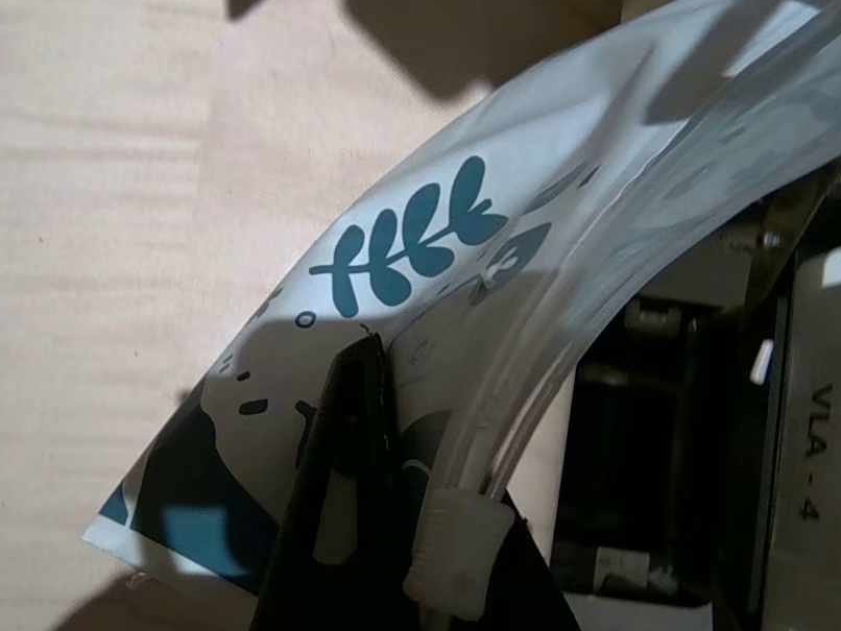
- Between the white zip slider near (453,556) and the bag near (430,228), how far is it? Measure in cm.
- 8.2 centimeters
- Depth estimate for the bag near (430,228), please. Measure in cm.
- 13.8 centimeters
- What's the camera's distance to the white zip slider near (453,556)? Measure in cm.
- 7.4 centimeters
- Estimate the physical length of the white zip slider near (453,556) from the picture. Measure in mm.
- 14 millimeters
